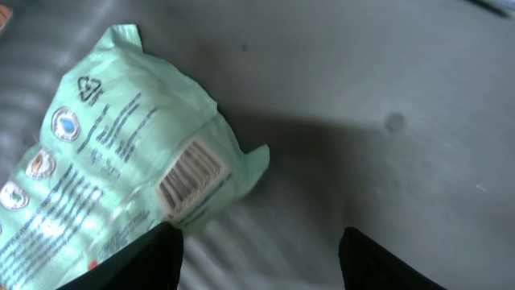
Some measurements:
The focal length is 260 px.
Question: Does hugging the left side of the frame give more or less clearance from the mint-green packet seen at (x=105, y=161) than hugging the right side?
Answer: less

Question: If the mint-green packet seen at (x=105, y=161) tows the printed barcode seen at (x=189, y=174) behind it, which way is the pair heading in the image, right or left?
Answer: left

